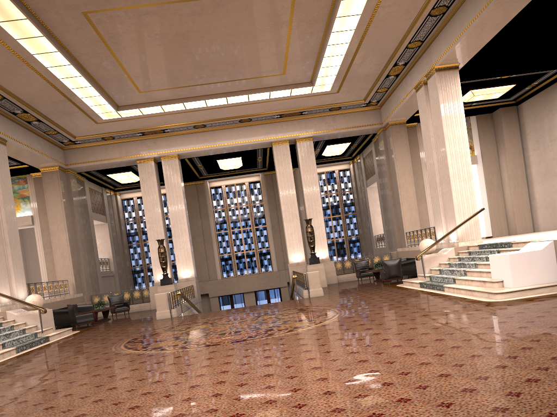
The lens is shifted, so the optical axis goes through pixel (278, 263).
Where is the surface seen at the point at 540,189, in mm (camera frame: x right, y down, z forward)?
(10619, -2991, 19430)

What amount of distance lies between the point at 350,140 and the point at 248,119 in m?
5.70

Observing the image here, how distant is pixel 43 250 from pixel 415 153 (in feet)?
53.7

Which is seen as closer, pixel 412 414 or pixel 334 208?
pixel 412 414

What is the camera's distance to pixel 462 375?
457 cm

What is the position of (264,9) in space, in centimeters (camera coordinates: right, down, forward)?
(-35, -620, 1168)

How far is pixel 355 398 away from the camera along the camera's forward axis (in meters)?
4.33

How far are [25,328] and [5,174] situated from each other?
17.4ft

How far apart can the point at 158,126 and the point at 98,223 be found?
7890mm

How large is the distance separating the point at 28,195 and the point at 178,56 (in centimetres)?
1056

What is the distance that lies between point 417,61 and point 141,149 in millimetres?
11336

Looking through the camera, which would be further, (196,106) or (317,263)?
(317,263)

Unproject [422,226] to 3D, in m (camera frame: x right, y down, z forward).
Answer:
(6.22, -1.61, 20.71)

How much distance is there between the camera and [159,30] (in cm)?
1199

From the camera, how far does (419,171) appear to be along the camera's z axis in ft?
67.9

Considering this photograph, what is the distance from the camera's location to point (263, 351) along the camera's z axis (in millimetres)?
7207

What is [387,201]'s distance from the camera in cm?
2127

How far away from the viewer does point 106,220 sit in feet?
81.7

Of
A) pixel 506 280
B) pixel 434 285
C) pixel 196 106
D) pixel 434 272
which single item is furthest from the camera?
pixel 196 106

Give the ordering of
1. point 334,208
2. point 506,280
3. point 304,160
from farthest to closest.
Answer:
point 334,208
point 304,160
point 506,280

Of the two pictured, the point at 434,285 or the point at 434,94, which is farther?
the point at 434,94

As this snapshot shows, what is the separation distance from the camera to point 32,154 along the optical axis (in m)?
17.3

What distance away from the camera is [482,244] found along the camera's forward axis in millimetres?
13285
